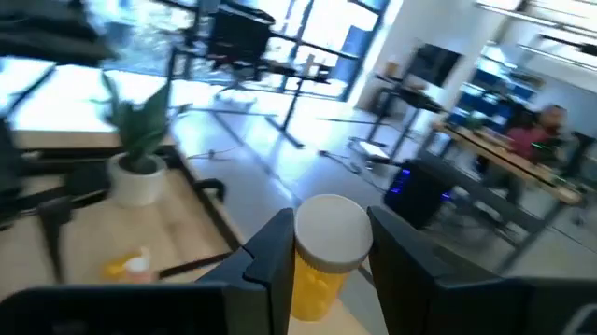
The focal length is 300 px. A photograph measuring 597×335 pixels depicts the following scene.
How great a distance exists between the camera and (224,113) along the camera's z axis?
3.505m

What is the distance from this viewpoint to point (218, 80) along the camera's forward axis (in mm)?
3787

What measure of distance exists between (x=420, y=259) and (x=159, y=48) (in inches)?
150.09

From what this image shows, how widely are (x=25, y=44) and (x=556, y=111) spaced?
4.042m

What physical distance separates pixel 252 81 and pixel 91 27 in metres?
3.124

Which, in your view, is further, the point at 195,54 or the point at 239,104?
the point at 239,104

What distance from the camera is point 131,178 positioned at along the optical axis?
578 millimetres

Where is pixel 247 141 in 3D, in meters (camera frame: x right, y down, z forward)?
(-0.515, -0.263, 3.062)

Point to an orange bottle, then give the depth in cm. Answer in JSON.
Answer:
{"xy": [320, 261], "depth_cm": 9.0}

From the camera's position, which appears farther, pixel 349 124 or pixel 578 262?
pixel 349 124

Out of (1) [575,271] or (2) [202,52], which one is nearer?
(2) [202,52]

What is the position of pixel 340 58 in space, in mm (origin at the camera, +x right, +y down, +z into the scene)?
(671, -1740, 4810)

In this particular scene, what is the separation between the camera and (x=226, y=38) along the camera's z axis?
2.274m

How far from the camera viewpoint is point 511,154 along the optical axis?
2.670 meters

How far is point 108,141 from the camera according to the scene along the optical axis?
0.740 meters

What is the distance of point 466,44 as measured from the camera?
15.063 ft

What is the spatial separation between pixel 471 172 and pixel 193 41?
2806 mm

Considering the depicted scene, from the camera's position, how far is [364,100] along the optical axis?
527.8 cm
